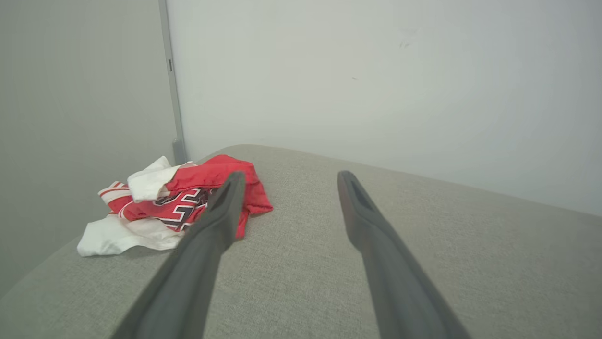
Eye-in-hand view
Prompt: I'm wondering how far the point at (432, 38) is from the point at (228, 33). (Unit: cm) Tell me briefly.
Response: ~55.9 centimetres

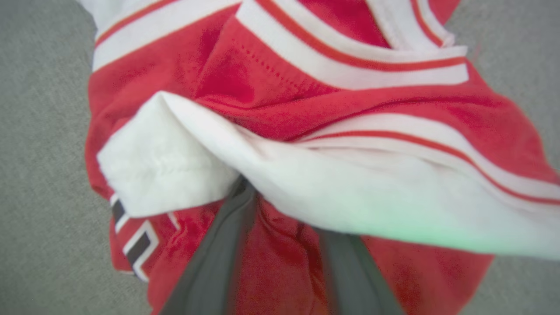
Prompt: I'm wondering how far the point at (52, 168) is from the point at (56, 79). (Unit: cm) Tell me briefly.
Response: ~4.4 centimetres

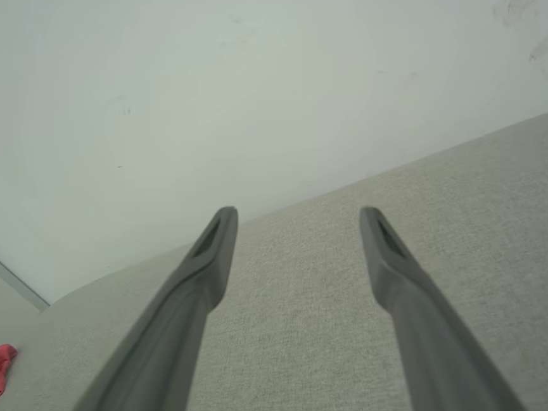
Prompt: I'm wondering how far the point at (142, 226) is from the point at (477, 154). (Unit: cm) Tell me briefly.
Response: ~75.6 centimetres

